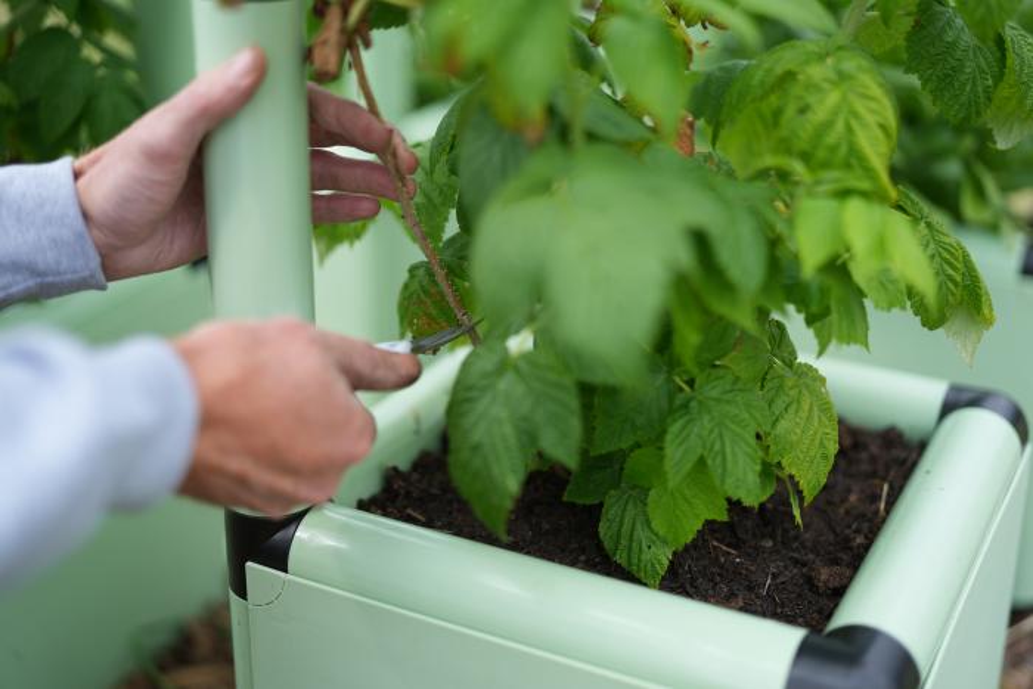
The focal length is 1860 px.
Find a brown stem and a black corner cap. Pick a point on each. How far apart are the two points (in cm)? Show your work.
Brown stem: pixel (408, 202), depth ≈ 94.4 cm
Black corner cap: pixel (257, 545), depth ≈ 95.7 cm
Offset across the image ≈ 19.2 cm
Depth offset = 95.7 − 94.4 = 1.3 cm
Total distance = √(offset across the image² + depth offset²) = √(19.2² + 1.3²) = 19.2 cm
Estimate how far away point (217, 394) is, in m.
0.786
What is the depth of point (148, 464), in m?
0.771
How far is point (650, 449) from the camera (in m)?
0.950
